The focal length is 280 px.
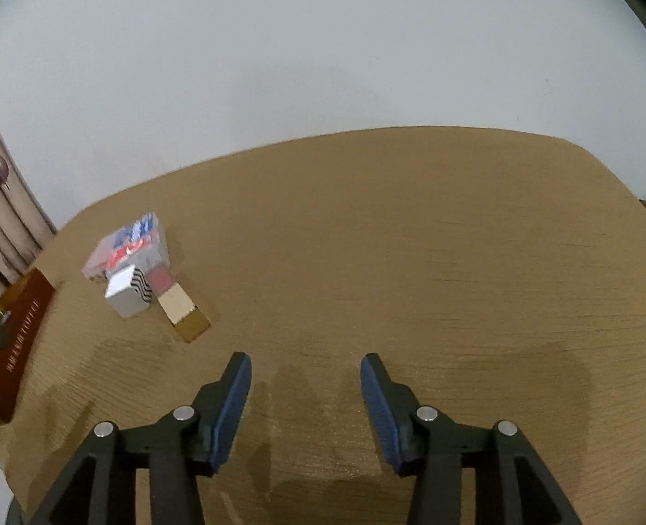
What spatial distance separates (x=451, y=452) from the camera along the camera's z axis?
58mm

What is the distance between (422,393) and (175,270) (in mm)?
215

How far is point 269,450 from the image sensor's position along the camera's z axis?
103 millimetres

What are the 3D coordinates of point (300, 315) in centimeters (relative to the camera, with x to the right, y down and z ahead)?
(-1.3, 3.0, 15.7)

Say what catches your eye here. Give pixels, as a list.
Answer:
- packet (128, 246)

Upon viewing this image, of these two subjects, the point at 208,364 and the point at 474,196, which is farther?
the point at 474,196

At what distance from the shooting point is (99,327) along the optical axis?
18.6 centimetres

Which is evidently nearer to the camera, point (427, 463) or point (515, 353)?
point (427, 463)

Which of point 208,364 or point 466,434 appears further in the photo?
point 208,364

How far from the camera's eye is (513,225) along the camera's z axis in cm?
18.2

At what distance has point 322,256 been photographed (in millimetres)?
196

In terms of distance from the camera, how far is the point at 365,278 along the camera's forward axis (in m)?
0.171

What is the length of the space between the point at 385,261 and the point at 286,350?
8.3 centimetres

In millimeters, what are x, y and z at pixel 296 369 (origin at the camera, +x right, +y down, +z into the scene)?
(-13, 53, 132)

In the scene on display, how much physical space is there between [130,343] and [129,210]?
337 mm

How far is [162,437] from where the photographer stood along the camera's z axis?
5.8 centimetres

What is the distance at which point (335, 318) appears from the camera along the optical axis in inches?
5.96
